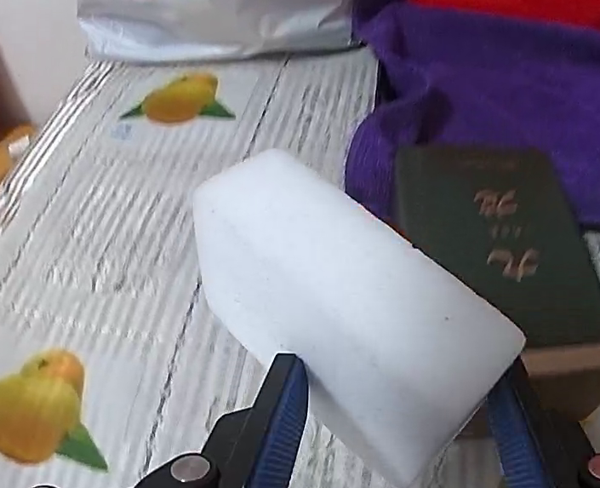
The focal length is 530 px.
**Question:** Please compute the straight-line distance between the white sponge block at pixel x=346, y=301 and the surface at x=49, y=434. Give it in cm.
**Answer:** As the crow flies, the white sponge block at pixel x=346, y=301 to the surface at x=49, y=434 is 18.8 centimeters.

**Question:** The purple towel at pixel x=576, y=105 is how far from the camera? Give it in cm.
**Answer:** The purple towel at pixel x=576, y=105 lies at roughly 35.2 centimeters from the camera.

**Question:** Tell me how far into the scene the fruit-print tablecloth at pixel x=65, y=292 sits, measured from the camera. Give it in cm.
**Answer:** The camera sees the fruit-print tablecloth at pixel x=65, y=292 at a depth of 27.1 centimeters.

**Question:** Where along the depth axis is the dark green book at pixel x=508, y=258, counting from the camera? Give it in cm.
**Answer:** Relative to the camera, the dark green book at pixel x=508, y=258 sits at a depth of 19.0 centimeters.

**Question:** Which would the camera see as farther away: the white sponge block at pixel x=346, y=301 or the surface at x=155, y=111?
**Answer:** Ranking the white sponge block at pixel x=346, y=301 and the surface at x=155, y=111 by depth, the farther comes out as the surface at x=155, y=111.

